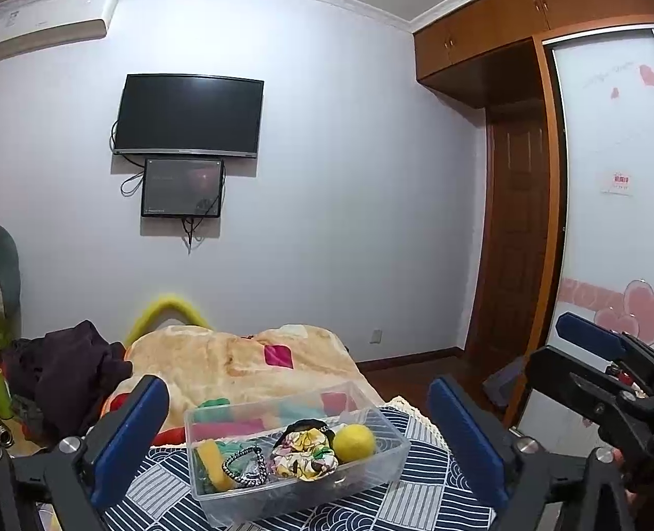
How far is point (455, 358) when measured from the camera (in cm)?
235.2

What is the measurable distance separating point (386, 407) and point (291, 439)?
0.24m

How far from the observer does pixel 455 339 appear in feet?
7.93

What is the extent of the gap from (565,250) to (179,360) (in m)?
1.54

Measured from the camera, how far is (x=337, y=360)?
956 millimetres

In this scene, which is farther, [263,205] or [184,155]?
[263,205]

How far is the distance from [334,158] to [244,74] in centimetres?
69.5

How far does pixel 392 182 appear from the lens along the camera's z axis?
192.2 centimetres

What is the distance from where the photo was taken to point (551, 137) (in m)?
1.08

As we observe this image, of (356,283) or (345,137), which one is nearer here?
(345,137)

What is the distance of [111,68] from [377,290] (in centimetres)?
205.3

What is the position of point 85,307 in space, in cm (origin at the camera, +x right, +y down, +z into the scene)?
(-122.7, 19.6, 126.9)

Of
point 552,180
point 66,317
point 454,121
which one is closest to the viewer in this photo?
point 552,180

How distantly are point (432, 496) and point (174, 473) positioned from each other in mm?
341

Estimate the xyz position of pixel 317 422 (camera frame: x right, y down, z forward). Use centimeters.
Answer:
(-0.9, 19.6, 36.2)

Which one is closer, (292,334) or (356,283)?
(292,334)

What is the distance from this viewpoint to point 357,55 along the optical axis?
1.70 meters

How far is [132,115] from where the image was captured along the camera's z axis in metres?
1.19

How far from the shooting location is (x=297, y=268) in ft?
5.71

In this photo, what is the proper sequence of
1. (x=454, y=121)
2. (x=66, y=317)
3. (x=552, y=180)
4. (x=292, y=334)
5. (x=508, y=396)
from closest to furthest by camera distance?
(x=292, y=334)
(x=552, y=180)
(x=66, y=317)
(x=508, y=396)
(x=454, y=121)

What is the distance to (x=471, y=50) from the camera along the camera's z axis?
1423mm

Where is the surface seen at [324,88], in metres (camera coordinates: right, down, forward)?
(0.003, -1.036, 1.646)

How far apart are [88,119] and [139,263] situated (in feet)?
2.71
